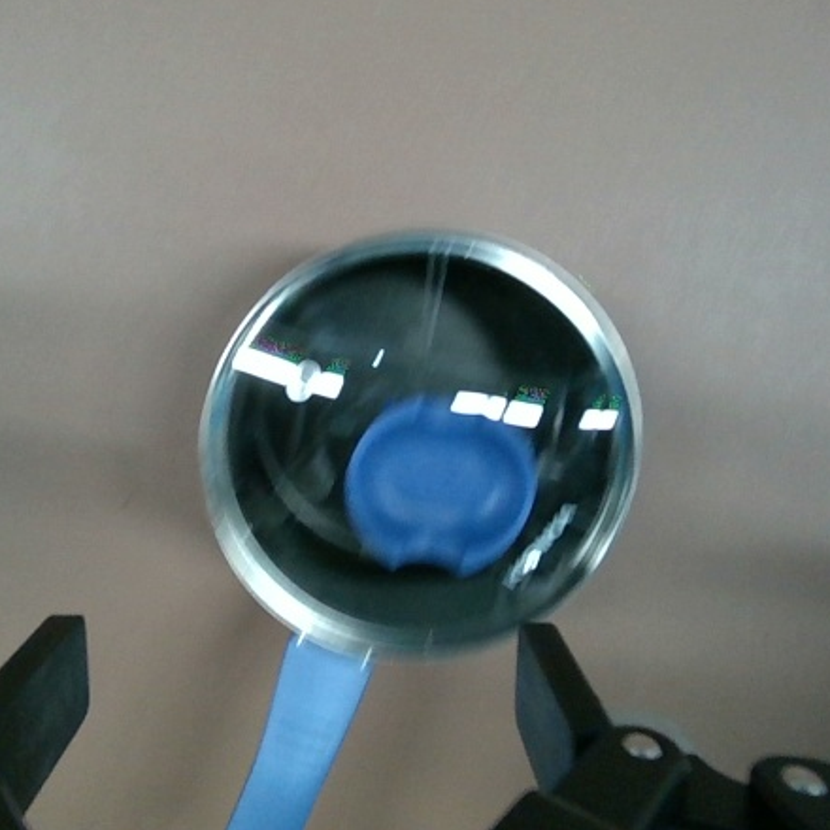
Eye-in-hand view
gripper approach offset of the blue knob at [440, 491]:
7.7 centimeters
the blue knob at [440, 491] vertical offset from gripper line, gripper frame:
Up 2.2 centimeters
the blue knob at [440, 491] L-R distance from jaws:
Right 4.0 centimeters
